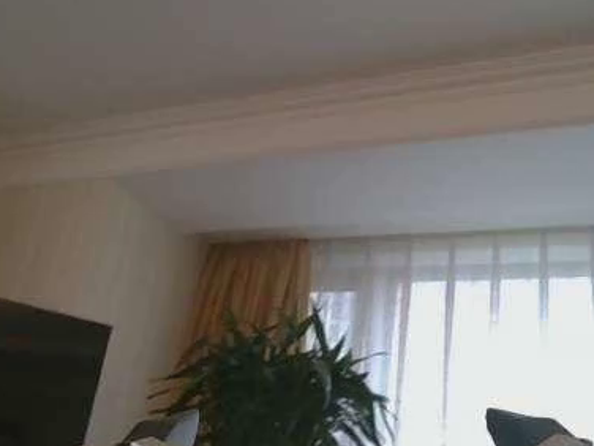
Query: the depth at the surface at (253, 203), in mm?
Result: 2467 mm.
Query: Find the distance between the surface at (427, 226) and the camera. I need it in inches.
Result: 98.7 in.
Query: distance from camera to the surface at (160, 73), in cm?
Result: 216.0 cm.
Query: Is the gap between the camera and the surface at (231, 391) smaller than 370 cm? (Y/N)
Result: Y.
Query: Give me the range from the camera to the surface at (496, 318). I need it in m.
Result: 2.437 m.
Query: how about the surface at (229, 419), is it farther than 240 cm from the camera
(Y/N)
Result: N.
